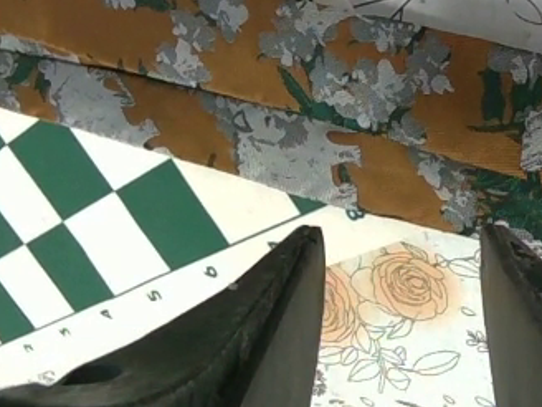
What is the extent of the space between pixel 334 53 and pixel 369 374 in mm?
125

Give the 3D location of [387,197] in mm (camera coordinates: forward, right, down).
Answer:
(204, 34, -2)

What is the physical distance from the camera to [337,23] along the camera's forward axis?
18.2 cm

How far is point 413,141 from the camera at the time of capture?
185 mm

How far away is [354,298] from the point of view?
243mm

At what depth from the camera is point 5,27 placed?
254 mm

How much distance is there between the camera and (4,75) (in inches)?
10.73

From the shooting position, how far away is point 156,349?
8.8 centimetres

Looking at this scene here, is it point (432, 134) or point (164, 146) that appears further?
point (164, 146)

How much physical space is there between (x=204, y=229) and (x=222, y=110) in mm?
58

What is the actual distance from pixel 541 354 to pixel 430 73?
0.106 m

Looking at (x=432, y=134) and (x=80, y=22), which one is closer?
(x=432, y=134)

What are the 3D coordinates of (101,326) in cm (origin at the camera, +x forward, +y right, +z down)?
(33.6, -7.2, 5.3)

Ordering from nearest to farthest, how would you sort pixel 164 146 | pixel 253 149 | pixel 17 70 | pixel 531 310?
1. pixel 531 310
2. pixel 253 149
3. pixel 164 146
4. pixel 17 70

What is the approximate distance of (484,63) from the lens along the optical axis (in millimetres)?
165

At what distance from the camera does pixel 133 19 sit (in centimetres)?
21.7

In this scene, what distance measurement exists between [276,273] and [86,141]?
0.592ft

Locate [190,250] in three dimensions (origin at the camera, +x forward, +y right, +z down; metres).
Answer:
(0.277, -0.028, 0.017)

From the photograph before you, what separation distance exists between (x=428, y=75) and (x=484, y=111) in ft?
0.055

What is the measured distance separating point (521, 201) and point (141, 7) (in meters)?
0.122

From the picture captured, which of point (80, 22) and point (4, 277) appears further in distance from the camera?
point (4, 277)

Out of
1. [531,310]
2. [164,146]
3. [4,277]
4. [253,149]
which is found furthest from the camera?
[4,277]

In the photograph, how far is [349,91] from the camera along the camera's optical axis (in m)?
0.187
